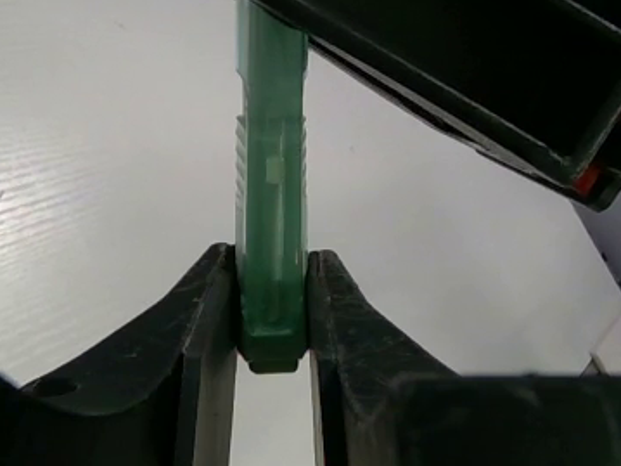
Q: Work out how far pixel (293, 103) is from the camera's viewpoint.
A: 117 millimeters
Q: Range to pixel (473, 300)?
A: 494 millimeters
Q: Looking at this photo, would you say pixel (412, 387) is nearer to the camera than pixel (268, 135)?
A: yep
